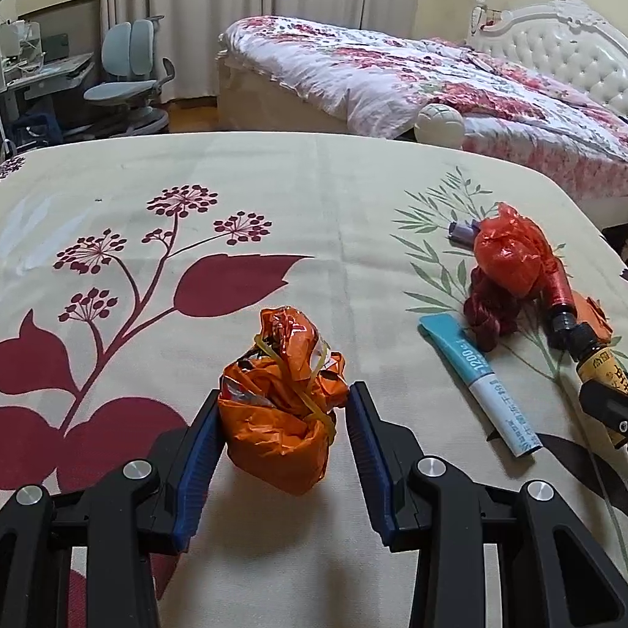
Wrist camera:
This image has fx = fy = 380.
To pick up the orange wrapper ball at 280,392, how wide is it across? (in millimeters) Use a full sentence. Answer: A gripper closing on the orange wrapper ball at 280,392 needs an opening of about 34 mm.
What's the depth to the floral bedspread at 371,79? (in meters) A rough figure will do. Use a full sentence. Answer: From where the picture was taken, the floral bedspread at 371,79 is about 0.67 m away.
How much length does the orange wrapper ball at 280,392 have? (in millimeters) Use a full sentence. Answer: The maximum extent of the orange wrapper ball at 280,392 is roughly 53 mm.
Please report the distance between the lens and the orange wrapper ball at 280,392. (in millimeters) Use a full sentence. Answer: In camera coordinates, the orange wrapper ball at 280,392 has a depth of 107 mm.
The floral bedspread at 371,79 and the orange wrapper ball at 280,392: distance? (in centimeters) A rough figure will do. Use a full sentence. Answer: Measured point to point, the floral bedspread at 371,79 and the orange wrapper ball at 280,392 are 77 cm apart.
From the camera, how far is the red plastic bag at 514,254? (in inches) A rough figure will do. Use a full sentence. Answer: The red plastic bag at 514,254 is at a depth of 7 in.
